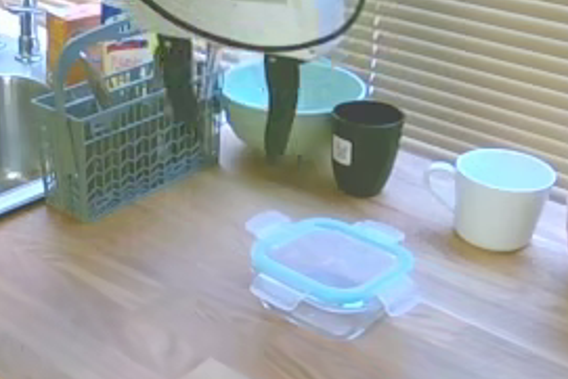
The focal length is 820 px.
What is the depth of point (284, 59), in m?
0.62
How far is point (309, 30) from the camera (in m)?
0.59
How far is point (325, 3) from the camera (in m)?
0.57
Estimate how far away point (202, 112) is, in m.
0.72
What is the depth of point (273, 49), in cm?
61.9
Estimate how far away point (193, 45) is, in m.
0.69
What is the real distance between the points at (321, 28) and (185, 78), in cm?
15.5
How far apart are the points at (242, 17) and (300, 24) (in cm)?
5.4
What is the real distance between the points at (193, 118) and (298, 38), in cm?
14.9
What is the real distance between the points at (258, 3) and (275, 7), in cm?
1.5
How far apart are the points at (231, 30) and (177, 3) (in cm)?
5.7
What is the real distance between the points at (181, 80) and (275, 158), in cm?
10.9
